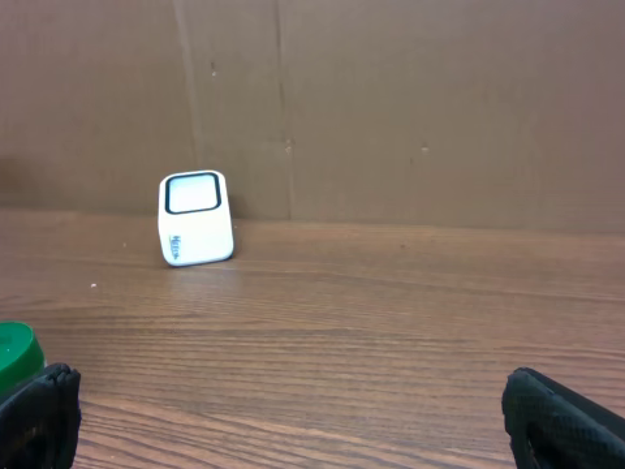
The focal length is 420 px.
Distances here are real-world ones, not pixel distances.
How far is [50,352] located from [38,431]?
0.379 meters

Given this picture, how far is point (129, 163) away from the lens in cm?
68.7

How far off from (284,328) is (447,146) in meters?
0.333

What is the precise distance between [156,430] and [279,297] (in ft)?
0.625

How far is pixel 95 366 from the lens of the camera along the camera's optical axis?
1.224 ft

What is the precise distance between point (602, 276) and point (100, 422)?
1.706 feet

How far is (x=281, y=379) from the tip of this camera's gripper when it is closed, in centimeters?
27.2

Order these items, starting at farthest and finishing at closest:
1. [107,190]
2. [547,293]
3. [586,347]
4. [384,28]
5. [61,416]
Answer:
[107,190], [384,28], [547,293], [586,347], [61,416]

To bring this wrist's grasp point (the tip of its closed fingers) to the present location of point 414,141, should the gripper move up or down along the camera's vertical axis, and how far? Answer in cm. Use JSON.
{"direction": "up", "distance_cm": 16.0}

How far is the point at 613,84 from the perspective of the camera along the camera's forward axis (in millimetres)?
497

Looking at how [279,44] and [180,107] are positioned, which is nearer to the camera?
[279,44]

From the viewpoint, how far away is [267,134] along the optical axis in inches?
24.16

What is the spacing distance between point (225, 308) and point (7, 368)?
21.8 centimetres

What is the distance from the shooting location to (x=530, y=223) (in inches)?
23.18

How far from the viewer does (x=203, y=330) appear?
0.416 meters

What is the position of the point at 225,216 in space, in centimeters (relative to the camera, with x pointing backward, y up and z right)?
(-53.0, 2.2, -10.9)

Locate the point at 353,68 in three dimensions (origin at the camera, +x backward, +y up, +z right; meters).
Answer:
(-0.550, 0.217, 0.053)

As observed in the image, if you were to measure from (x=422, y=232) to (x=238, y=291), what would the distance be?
0.276 m

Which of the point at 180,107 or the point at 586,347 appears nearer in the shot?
the point at 586,347

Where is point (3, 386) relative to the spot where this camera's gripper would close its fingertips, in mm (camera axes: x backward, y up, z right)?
(-158, -59, -187)

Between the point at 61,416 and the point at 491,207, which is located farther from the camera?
the point at 491,207

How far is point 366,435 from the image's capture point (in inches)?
11.81

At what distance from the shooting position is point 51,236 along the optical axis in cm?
64.3

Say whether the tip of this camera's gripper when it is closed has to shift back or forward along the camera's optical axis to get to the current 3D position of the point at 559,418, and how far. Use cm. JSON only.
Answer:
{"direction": "back", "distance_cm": 1.8}

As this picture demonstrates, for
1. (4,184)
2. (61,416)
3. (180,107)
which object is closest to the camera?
(61,416)

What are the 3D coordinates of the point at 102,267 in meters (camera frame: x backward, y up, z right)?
(-0.542, -0.043, -0.274)

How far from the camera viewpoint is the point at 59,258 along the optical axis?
57.1cm
